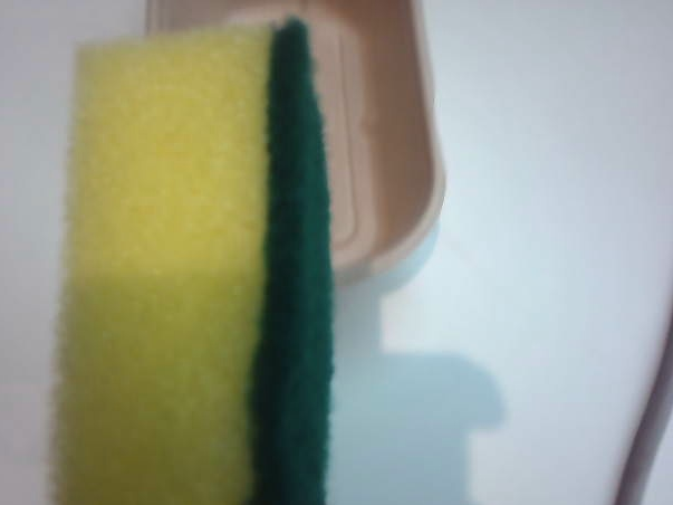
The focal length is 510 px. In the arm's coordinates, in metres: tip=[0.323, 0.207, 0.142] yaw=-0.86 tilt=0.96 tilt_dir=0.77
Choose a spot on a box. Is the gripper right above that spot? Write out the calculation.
Box: at (390, 158)
Going straight down, the gripper lands at: (322, 475)
Error right in the picture ≈ 0.030 m
Error up in the picture ≈ 0.136 m
Picture right, in the arm's axes = (cos(yaw), sin(yaw)) = (cos(-0.86), sin(-0.86)) = (0.652, -0.758)
Picture up, in the arm's axes = (-sin(yaw), cos(yaw)) = (0.758, 0.652)
Move = error right × picture right + error up × picture up = 0.030 × (0.652, -0.758) + 0.136 × (0.758, 0.652) = (0.123, 0.066) m
New position = tip + move = (0.323, 0.207) + (0.123, 0.066) = (0.446, 0.273) m
Length of the move = √(0.123² + 0.066²) = 0.140 m
Lined up (within 0.02 m)? 0.140 ≥ 0.02, so no
